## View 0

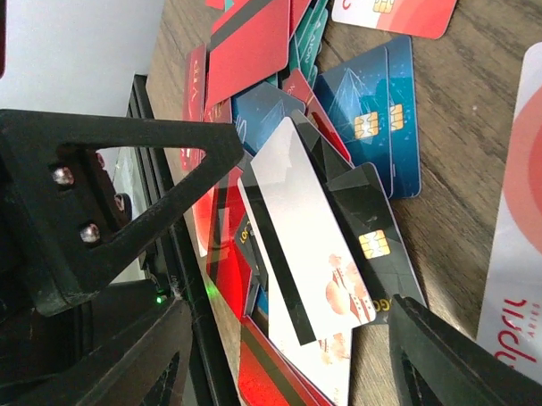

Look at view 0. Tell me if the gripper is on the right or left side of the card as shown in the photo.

Left.

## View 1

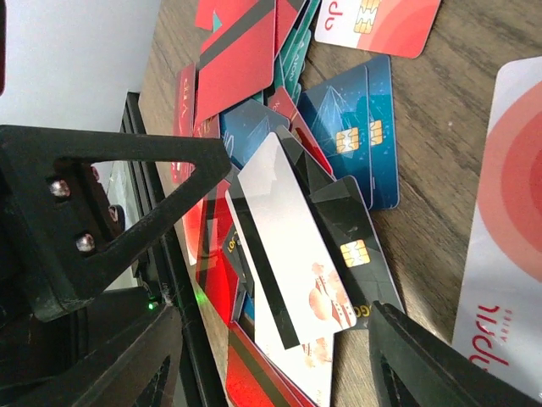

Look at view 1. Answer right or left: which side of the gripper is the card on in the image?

Right.

